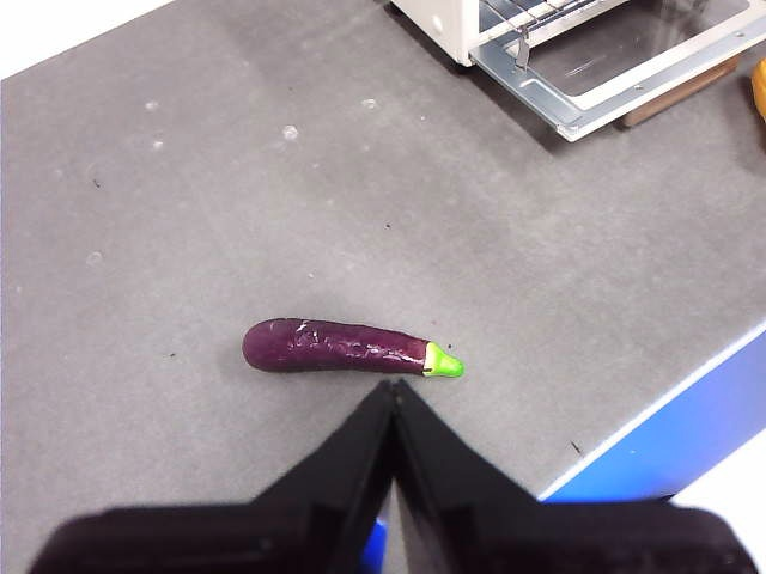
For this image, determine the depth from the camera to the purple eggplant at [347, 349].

39.8 cm from the camera.

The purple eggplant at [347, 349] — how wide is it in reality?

My estimate is 3.4 cm.

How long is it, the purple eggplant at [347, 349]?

I'd guess 15.3 cm.

